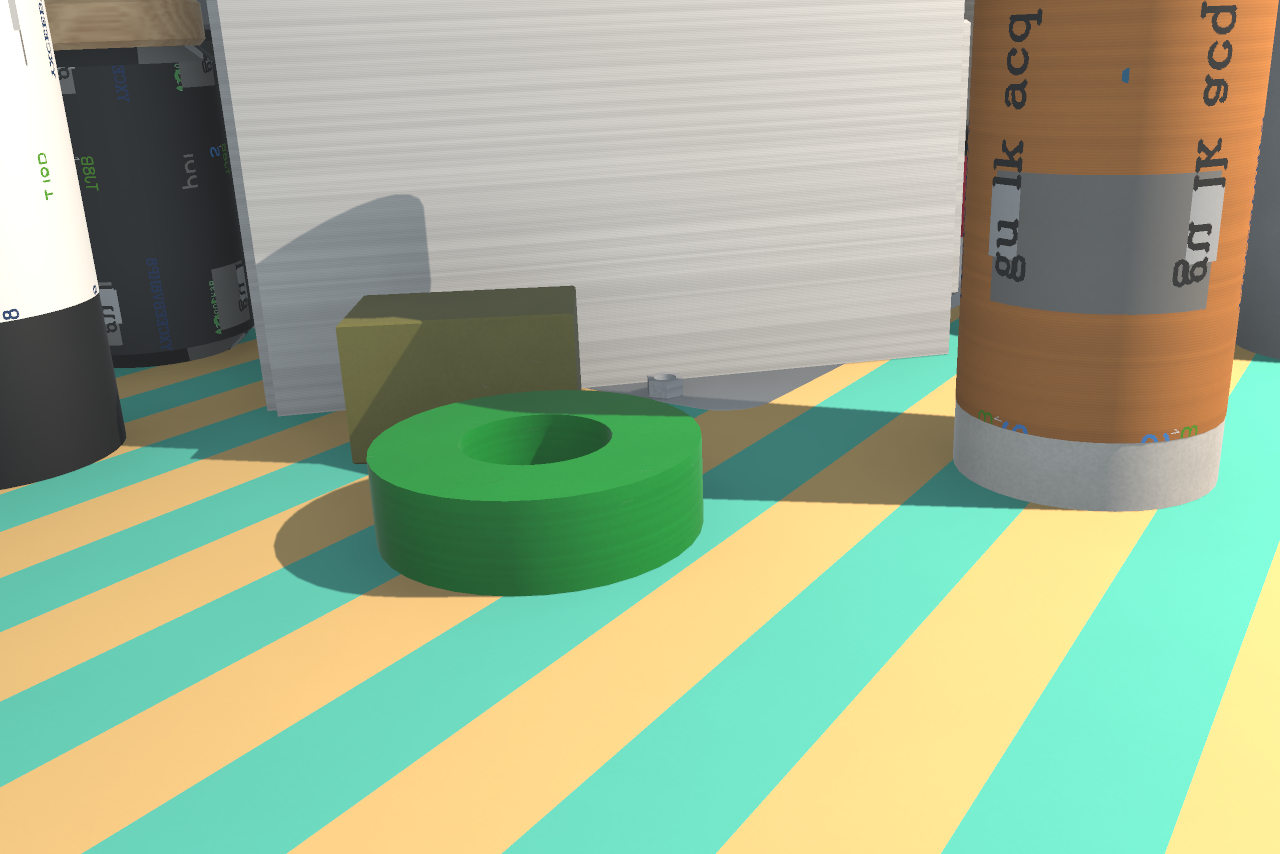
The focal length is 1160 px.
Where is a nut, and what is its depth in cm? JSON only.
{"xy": [665, 385], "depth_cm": 32.6}
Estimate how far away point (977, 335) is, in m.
0.250
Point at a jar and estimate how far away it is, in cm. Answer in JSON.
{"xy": [153, 177], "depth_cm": 36.5}
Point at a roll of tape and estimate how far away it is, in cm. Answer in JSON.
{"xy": [541, 507], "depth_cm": 21.0}
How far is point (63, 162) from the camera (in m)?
0.283
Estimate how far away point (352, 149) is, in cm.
30.9
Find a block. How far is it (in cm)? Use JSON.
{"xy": [452, 352], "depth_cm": 27.9}
